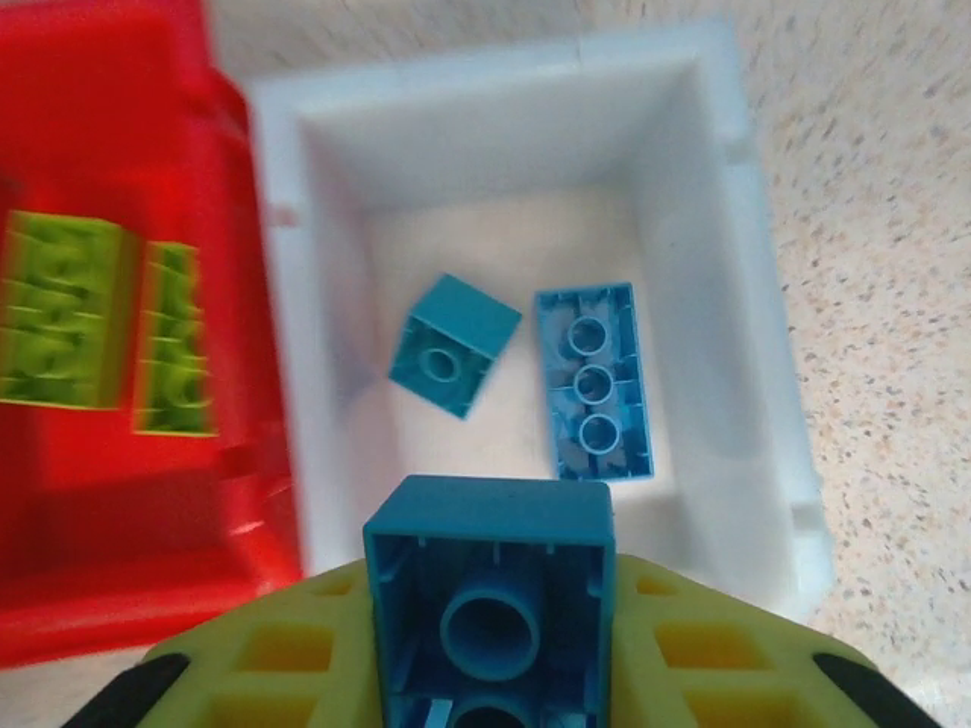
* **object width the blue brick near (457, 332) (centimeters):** 3
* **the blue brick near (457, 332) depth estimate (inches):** 7
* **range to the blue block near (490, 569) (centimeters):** 7
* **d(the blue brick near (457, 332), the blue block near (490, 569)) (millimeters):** 119
